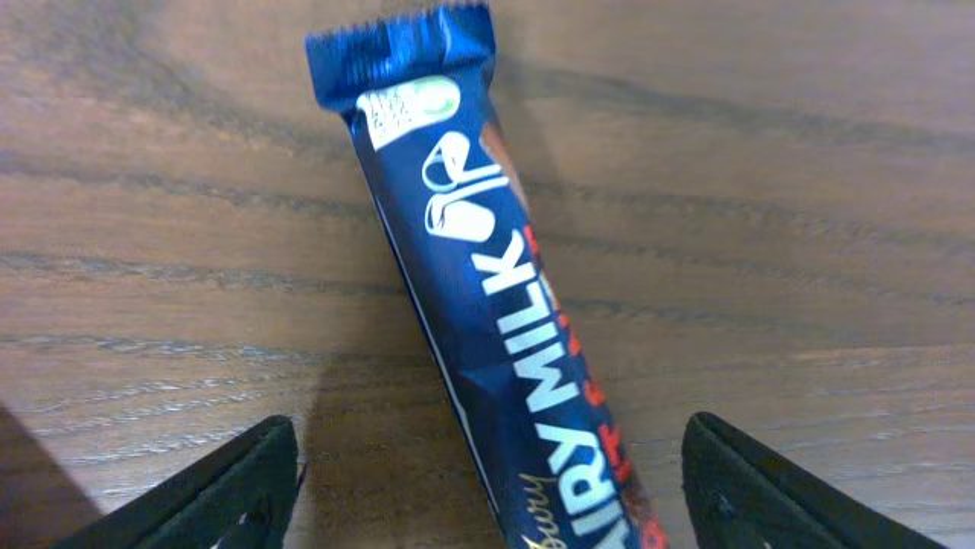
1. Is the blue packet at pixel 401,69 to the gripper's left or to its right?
My answer: left.
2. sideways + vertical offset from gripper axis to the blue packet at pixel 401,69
Move 1.6 cm to the left and 6.7 cm up.
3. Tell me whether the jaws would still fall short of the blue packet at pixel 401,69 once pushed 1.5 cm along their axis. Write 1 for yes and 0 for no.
1
